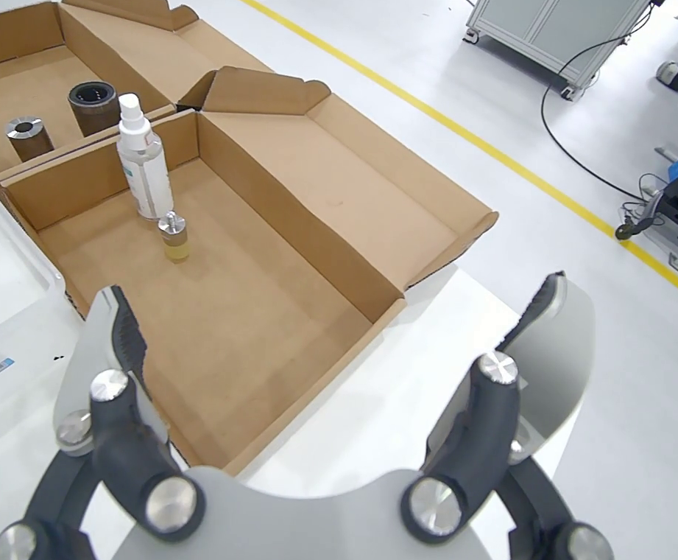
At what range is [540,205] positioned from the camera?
5.480 ft

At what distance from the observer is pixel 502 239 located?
4.767 ft

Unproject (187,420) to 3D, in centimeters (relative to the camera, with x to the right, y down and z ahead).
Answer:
(-13.0, 12.0, 29.6)

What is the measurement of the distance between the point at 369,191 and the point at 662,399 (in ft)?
4.835

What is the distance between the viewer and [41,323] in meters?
0.242

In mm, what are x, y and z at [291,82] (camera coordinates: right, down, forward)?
(-71, -285, 487)

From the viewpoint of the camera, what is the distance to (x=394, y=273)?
0.353 m

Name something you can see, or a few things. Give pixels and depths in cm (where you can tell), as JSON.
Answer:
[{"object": "dark ring-shaped cylinder", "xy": [91, 107]}, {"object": "white spray bottle", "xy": [144, 166], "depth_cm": 31.8}, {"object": "shorter metal cylinder", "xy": [29, 138], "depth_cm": 34.1}]

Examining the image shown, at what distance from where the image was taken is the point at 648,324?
56.58 inches

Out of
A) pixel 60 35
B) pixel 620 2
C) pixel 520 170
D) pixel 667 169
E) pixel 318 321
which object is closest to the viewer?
pixel 318 321

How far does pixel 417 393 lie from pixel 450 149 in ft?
5.303

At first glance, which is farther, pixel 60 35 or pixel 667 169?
pixel 667 169

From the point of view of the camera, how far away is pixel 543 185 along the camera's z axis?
5.815 ft

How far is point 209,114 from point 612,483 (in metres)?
1.383

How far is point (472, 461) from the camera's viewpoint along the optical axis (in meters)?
0.071

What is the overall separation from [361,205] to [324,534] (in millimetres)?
386

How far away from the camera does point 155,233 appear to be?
377 mm
